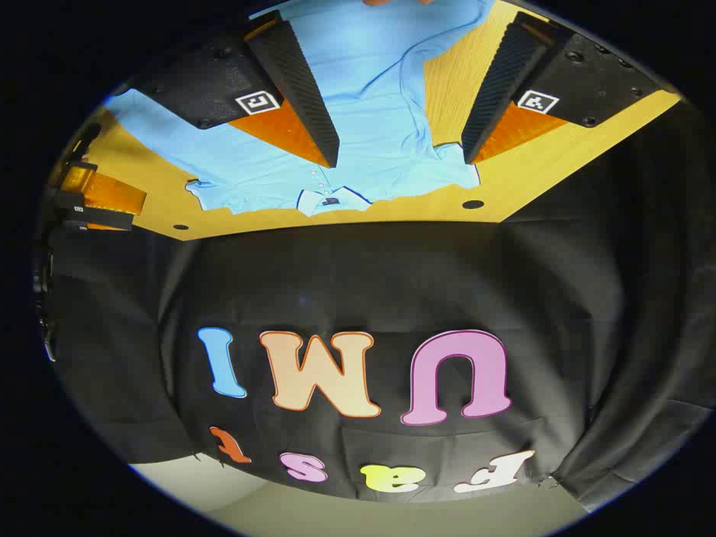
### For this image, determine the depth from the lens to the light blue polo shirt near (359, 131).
10.4 in

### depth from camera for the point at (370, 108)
8.5 in

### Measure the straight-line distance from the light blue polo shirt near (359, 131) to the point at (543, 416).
38.0 in

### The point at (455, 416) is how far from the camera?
21.3 in

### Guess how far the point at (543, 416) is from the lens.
18.7 in

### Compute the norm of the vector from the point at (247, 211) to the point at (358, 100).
15.7 in

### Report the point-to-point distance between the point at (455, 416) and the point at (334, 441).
15.2 in

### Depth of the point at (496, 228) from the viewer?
22.7 in

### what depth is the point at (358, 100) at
8.0 in

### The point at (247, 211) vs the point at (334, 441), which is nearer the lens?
The point at (247, 211)

